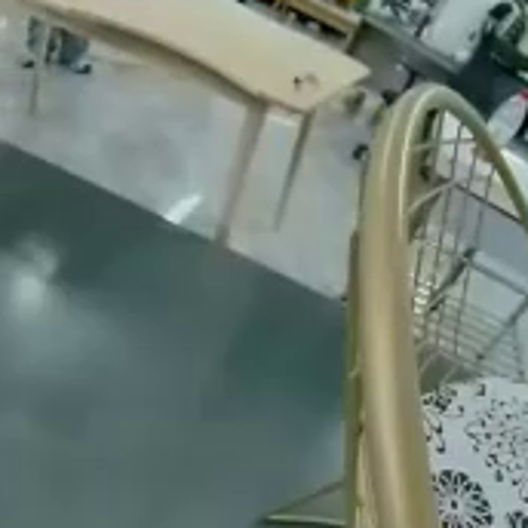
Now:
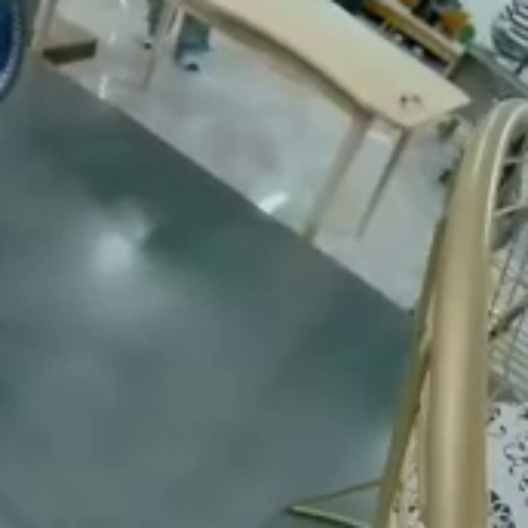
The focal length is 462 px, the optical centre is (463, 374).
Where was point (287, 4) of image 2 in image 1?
[165, 1]
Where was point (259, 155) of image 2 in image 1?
[160, 163]
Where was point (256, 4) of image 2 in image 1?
[132, 6]
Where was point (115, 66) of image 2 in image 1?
[0, 95]
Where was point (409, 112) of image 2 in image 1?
[306, 93]
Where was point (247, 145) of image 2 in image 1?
[146, 155]
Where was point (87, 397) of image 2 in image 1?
[27, 452]
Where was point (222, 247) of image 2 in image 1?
[136, 267]
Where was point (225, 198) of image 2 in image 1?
[131, 215]
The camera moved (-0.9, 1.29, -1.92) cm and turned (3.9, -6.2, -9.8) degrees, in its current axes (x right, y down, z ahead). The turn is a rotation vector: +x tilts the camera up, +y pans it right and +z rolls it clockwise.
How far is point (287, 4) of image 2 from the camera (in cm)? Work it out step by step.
In image 1: (165, 1)
Lens distortion: too large to triangulate
Estimated depth: about 108.9 cm
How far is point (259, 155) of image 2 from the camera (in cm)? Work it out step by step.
In image 1: (160, 163)
Lens distortion: too large to triangulate
Estimated depth: about 178.8 cm
